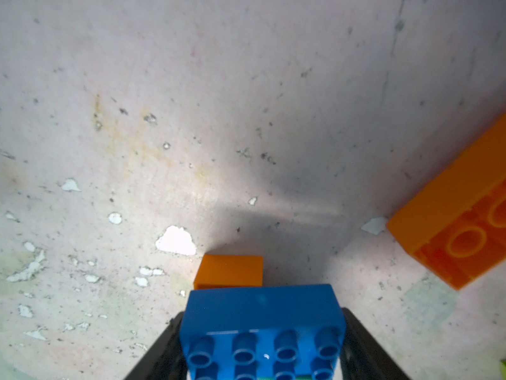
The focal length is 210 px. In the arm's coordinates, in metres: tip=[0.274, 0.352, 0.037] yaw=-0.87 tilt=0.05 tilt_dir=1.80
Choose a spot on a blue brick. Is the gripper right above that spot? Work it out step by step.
Blue brick: at (260, 309)
Going straight down, the gripper lands at: (259, 318)
Error right in the picture ≈ 0.001 m
Error up in the picture ≈ 0.014 m
Picture right, in the arm's axes = (cos(yaw), sin(yaw)) = (cos(-0.87), sin(-0.87)) = (0.645, -0.764)
Picture up, in the arm's axes = (-sin(yaw), cos(yaw)) = (0.764, 0.645)
Move = error right × picture right + error up × picture up = 0.001 × (0.645, -0.764) + 0.014 × (0.764, 0.645) = (0.011, 0.008) m
Target = tip + move = (0.274, 0.352) + (0.011, 0.008) = (0.285, 0.360) m
Length of the move = √(0.011² + 0.008²) = 0.014 m
Lined up (within 0.02 m)? 0.014 < 0.02, so yes
